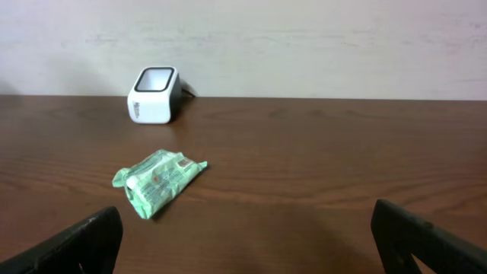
Input: For alignment with the packet at pixel (156,179), what lateral step should the arm take (inches)?
Output: left: 4.3
Input: How far in front of the end effector tip, along its axis, is the packet at pixel (156,179) (inches)? Number only.
Output: 7.4
